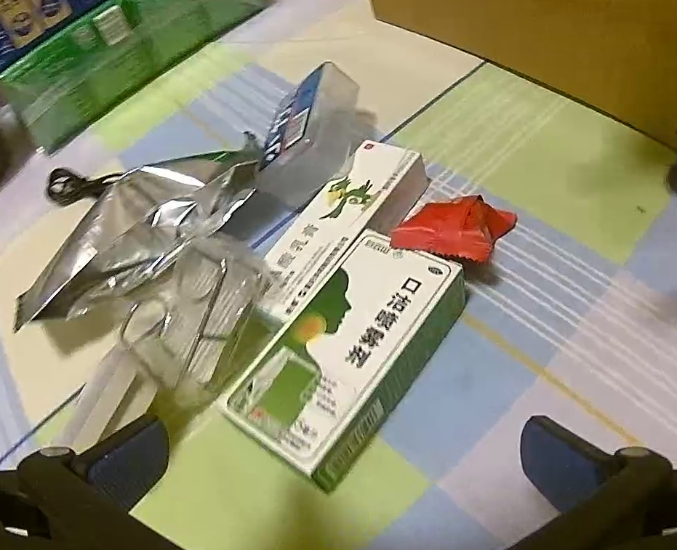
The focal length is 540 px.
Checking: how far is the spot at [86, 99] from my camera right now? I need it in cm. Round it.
43 cm.
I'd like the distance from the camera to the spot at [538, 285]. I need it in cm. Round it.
26 cm.
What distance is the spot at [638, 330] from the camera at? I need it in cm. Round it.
23 cm.
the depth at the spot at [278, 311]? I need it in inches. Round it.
10 in.
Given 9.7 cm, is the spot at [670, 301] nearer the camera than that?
No.
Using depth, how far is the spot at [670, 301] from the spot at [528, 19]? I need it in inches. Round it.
8 in.
